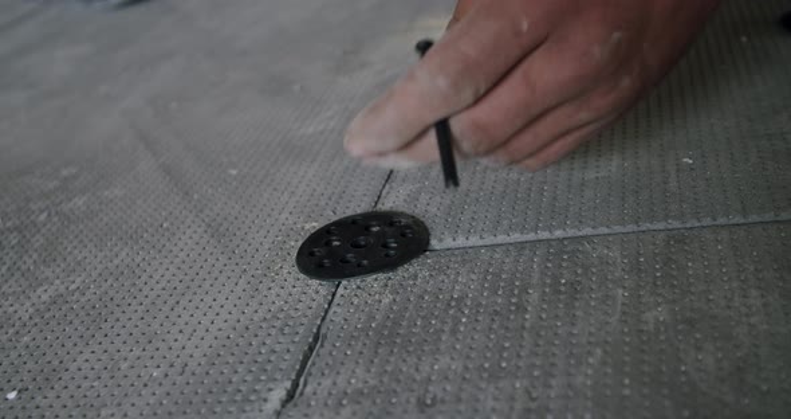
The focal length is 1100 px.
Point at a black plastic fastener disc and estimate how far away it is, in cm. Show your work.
Location: (362, 246)
Edges: (296, 261), (428, 230)
Apparent span = √((428 − 296)² + (261 − 230)²) = 136 px
Real span ≈ 5.0 cm
Depth = focal length × real span / apparent span = 1100 × 5.0 / 136 = 40.4 cm
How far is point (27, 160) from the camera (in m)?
0.54
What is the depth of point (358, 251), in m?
0.41
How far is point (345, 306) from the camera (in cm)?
37.9
